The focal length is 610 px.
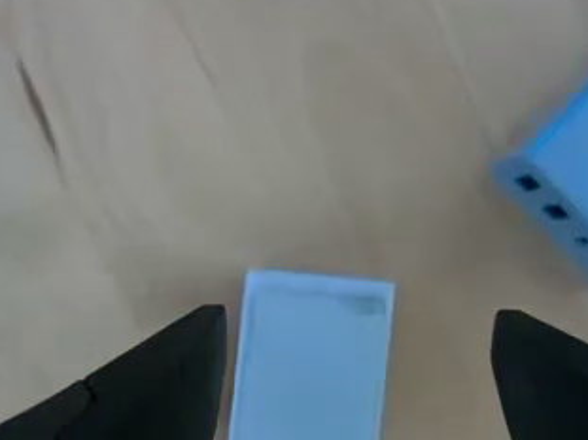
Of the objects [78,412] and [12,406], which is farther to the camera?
[12,406]

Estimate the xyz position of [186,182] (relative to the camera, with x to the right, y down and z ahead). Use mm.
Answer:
(-27, -10, 156)

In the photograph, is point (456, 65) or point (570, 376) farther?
point (456, 65)

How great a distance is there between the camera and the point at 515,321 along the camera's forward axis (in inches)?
3.86

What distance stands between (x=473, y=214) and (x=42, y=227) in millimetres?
110

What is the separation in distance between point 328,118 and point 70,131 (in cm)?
6.6

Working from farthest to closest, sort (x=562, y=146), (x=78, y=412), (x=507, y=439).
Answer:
(x=507, y=439) → (x=562, y=146) → (x=78, y=412)

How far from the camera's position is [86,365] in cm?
15.3

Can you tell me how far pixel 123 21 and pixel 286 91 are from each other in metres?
0.046

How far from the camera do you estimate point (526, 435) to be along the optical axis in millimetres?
91

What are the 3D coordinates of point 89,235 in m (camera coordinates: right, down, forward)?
(-0.052, 0.004, 0.155)

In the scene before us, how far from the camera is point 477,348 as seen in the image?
0.154 metres

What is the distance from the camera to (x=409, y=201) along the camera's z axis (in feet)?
0.511

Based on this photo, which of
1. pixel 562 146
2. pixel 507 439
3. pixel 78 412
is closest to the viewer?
pixel 78 412

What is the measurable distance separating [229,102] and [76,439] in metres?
0.109

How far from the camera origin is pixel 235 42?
15.8 cm

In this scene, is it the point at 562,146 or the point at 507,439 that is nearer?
the point at 562,146

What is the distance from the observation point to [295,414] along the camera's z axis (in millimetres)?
138

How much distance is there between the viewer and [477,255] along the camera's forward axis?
0.509 feet

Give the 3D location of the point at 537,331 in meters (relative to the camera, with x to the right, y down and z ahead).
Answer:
(0.037, 0.017, 0.093)

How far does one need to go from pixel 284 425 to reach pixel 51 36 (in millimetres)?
113

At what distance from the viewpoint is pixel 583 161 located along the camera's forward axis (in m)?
0.129

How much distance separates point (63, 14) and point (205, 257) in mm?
73
